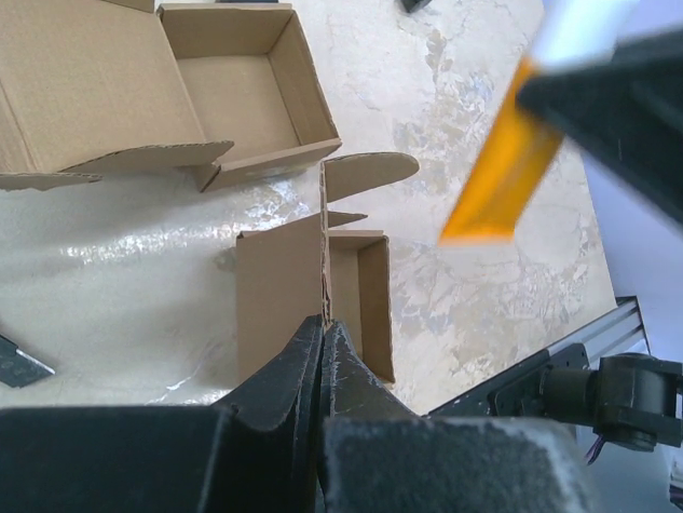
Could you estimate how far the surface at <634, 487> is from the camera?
23.0 inches
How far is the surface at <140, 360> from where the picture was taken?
11.2 inches
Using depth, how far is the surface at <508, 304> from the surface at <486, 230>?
13.0 inches
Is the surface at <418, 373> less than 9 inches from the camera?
Nope
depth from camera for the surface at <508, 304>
19.8 inches
